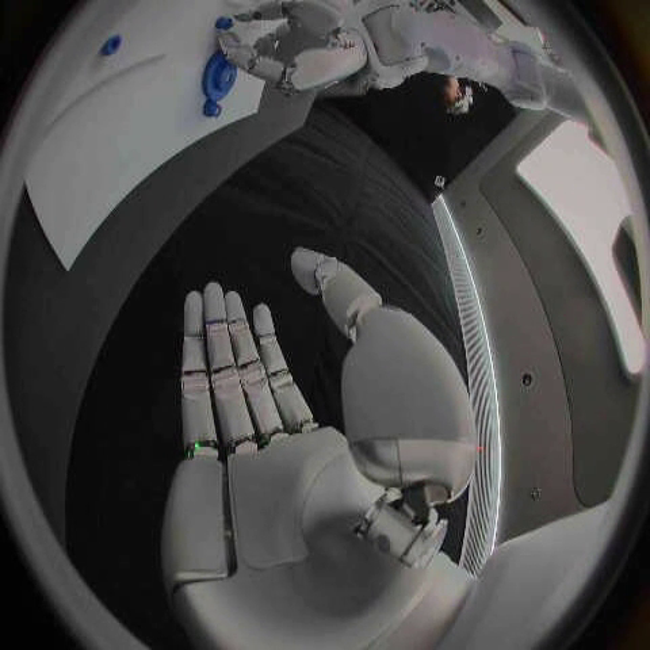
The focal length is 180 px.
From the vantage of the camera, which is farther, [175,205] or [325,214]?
[325,214]

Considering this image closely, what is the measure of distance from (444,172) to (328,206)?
7.167ft

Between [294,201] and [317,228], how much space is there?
0.636ft

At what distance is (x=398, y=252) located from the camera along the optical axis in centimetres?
130.0

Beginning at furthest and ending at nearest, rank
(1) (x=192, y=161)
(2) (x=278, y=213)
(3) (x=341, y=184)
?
(3) (x=341, y=184) → (2) (x=278, y=213) → (1) (x=192, y=161)

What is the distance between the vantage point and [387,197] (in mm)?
1528

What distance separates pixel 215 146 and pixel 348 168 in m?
1.475

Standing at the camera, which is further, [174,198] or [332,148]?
[332,148]

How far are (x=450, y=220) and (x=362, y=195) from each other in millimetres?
1638

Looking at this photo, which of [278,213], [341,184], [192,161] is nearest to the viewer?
[192,161]

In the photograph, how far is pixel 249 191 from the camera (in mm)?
850

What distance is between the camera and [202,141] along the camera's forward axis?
19.3 cm

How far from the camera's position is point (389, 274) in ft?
3.805

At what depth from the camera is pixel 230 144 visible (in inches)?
10.62

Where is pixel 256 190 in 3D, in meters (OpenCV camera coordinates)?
(-0.349, -0.597, 0.871)

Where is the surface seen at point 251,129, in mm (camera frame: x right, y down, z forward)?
(-154, -353, 303)

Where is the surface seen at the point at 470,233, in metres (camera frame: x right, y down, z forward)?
(1.870, -0.908, 1.696)

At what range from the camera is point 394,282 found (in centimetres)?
116.3

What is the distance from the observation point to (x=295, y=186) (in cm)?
101.5

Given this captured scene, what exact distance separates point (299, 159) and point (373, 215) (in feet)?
2.137

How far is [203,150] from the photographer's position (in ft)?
0.687

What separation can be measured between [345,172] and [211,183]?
1.373m

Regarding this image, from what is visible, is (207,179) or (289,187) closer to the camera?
(207,179)
